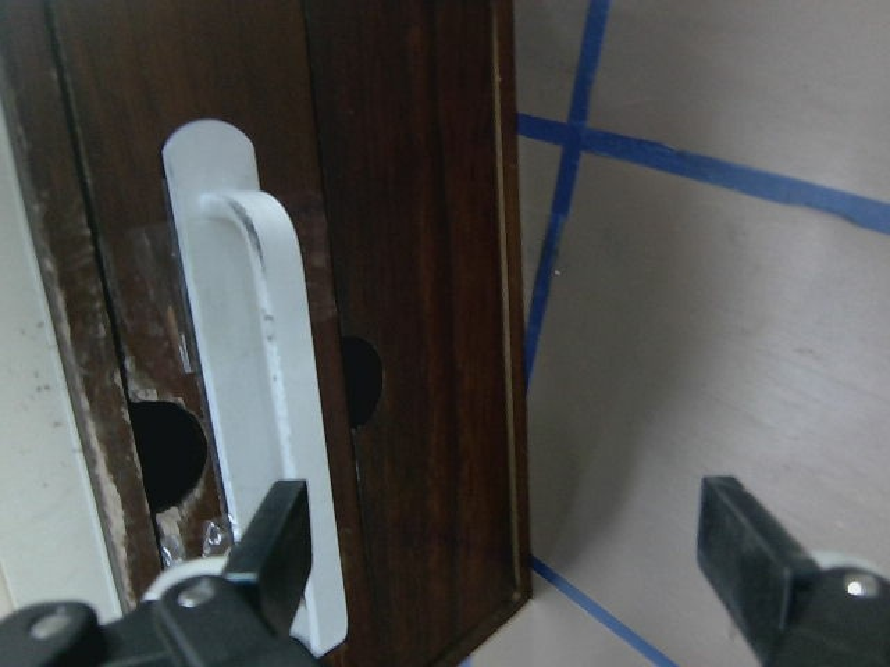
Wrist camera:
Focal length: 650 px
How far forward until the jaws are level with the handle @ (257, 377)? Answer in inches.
2.2 in
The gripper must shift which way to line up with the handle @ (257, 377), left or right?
left
